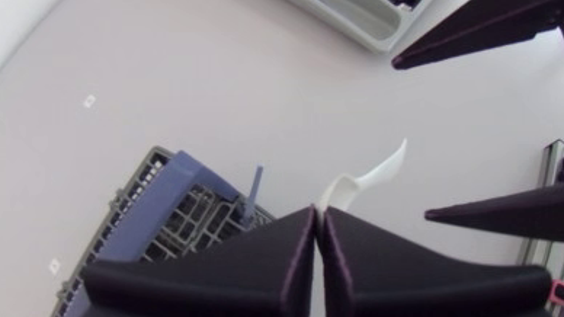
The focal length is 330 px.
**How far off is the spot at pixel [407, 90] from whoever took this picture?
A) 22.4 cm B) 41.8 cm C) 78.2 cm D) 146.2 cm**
B

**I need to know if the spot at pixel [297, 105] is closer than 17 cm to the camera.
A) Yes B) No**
B

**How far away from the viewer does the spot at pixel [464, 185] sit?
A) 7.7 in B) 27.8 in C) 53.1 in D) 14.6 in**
D

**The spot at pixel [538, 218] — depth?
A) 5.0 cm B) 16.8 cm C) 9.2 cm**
C

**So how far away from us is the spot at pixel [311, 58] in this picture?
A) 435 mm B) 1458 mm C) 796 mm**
A

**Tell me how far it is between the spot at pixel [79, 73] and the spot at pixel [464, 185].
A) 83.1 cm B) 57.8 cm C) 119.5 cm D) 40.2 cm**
B

